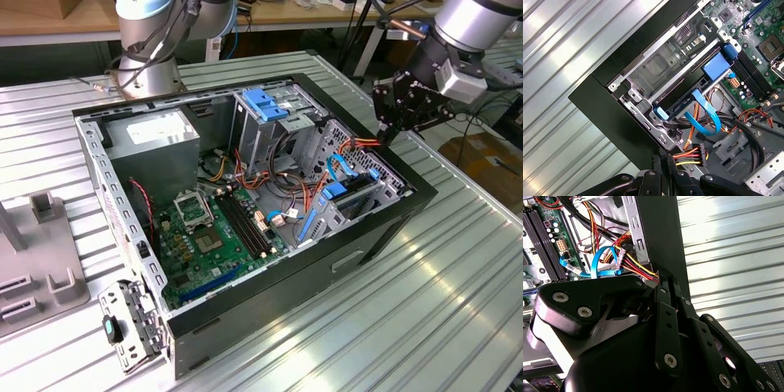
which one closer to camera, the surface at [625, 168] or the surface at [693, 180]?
The surface at [693, 180].
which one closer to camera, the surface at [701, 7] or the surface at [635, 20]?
The surface at [701, 7].
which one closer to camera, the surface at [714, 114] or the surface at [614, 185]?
The surface at [614, 185].
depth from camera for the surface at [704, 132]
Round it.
Approx. 22 cm.
